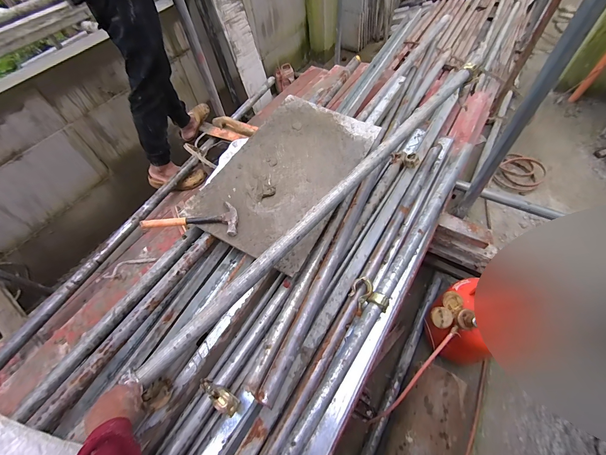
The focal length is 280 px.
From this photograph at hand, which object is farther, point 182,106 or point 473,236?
point 182,106

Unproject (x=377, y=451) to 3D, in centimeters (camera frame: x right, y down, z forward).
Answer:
(30.1, 90.3, 112.5)

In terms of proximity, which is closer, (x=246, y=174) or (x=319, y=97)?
(x=246, y=174)

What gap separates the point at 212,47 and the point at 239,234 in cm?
129.2

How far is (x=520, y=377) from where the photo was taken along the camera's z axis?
4.311ft

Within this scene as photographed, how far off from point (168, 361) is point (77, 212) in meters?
1.454

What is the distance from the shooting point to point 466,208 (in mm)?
1157

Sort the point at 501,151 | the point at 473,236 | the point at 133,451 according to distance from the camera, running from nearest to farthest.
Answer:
the point at 133,451 < the point at 501,151 < the point at 473,236

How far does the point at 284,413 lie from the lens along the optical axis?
0.773m

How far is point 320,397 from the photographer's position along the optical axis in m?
0.735

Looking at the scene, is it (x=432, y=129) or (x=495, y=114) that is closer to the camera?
(x=432, y=129)

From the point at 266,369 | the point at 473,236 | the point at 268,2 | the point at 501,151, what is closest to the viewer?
the point at 266,369

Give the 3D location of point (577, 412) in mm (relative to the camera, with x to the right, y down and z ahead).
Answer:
(1126, 758, 1146)

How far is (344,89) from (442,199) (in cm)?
108.0

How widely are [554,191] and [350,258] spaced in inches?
68.75

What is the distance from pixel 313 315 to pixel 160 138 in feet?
3.393

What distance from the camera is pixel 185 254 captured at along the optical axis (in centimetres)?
90.8

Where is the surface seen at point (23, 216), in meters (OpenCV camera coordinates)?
(-1.401, -0.053, 1.400)

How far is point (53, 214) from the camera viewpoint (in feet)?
4.984

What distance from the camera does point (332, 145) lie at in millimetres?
1119

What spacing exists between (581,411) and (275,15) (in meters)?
3.038

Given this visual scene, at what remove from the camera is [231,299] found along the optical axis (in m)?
0.731

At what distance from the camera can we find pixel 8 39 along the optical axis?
50.03 inches
